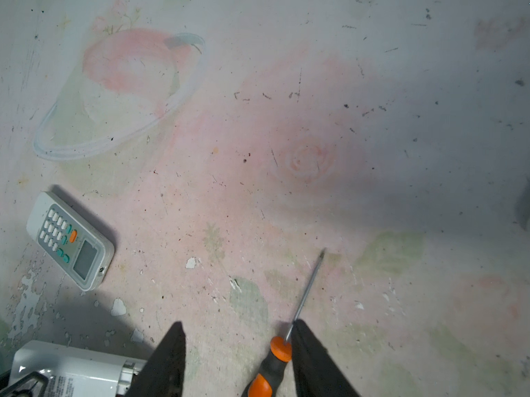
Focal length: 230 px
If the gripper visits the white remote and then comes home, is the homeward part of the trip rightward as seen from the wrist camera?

Yes.

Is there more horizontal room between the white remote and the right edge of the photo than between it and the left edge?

Yes.

